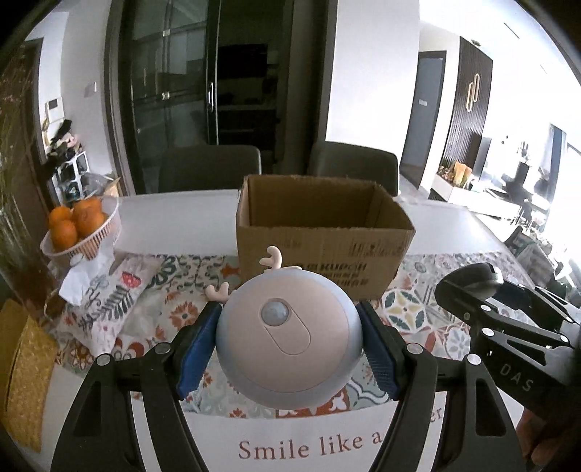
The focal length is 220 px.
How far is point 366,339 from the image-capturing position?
9.4 centimetres

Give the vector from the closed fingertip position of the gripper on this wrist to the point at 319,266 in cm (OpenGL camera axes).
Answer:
(4.1, 1.0, -15.9)

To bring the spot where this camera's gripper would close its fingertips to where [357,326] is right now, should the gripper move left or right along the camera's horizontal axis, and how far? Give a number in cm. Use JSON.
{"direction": "right", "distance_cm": 3.2}

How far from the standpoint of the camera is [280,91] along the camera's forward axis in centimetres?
129.9

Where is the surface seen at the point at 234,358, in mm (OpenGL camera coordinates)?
(-23, -48, -86)

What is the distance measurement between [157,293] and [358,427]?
37.7 cm

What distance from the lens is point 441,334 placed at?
0.978 ft

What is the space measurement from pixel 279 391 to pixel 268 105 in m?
2.615

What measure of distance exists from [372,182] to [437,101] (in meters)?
3.013

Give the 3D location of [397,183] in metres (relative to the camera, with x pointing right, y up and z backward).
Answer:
(0.447, 0.262, -0.814)

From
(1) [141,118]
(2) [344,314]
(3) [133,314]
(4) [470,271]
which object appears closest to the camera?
(2) [344,314]

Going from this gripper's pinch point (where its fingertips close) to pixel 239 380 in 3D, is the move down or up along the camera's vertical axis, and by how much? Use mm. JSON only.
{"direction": "down", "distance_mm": 24}

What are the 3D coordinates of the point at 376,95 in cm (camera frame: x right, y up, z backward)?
(57.7, 98.5, -112.5)

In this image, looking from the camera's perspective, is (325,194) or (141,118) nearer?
(325,194)

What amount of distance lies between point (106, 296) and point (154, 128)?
1.546 m

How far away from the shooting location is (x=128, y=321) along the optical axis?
0.940ft

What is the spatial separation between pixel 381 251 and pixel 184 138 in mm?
1587

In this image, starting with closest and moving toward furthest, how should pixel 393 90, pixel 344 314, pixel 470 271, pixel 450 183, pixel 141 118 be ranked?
pixel 344 314 < pixel 470 271 < pixel 393 90 < pixel 141 118 < pixel 450 183

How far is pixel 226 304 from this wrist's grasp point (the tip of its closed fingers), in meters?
0.041

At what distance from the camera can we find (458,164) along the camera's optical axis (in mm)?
1936

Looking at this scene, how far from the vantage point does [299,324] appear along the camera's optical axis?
0.296ft

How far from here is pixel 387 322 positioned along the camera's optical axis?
0.323 meters

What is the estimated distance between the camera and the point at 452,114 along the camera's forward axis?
174.8 centimetres

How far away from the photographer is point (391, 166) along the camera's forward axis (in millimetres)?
795

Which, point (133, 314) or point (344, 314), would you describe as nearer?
point (344, 314)

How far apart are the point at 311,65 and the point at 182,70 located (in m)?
0.874
